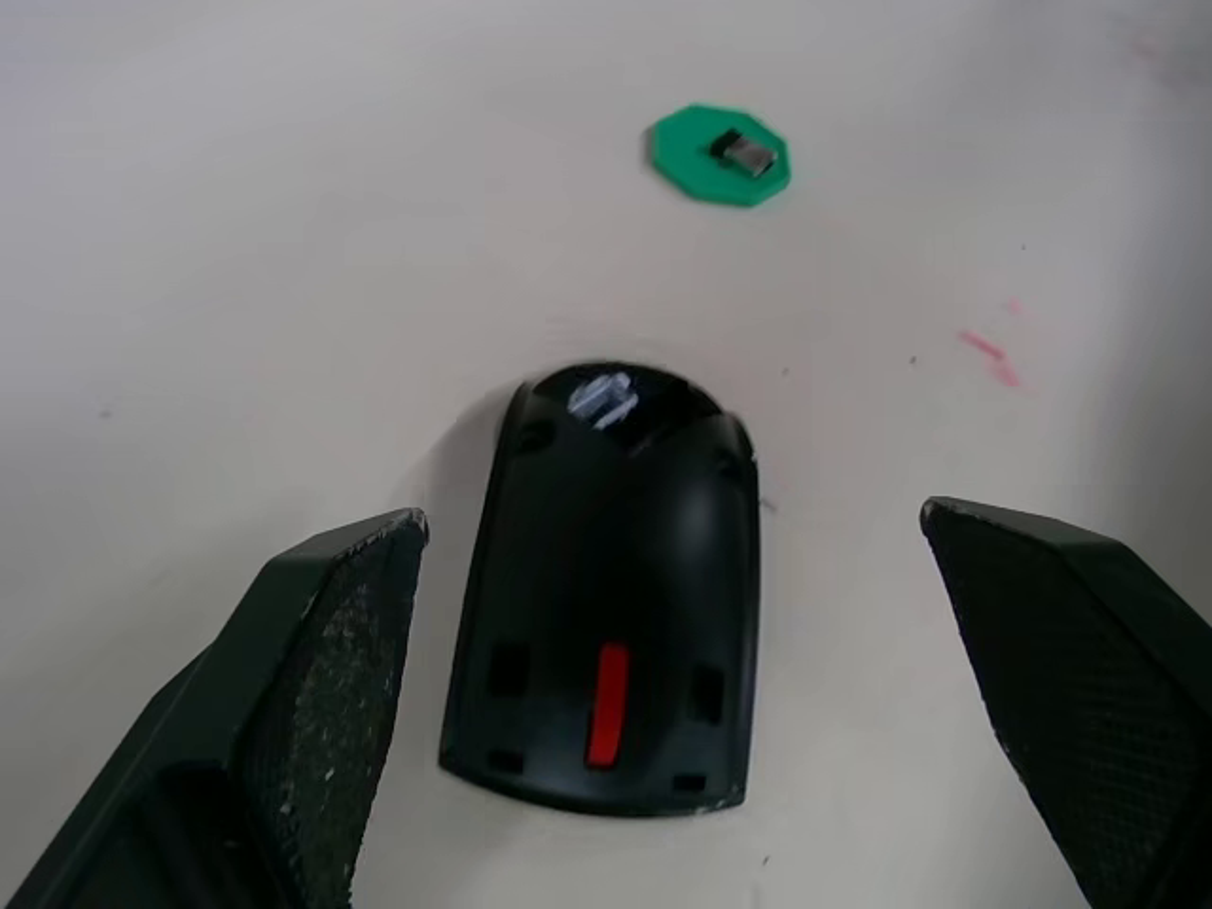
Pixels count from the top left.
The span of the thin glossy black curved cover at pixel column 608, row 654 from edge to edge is 5.6 cm.
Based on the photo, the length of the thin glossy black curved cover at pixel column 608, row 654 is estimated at 9.3 cm.
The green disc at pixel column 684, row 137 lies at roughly 24.0 cm from the camera.
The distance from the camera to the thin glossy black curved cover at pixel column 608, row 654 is 13.6 cm.
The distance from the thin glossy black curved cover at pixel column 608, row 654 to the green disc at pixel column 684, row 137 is 17.6 cm.
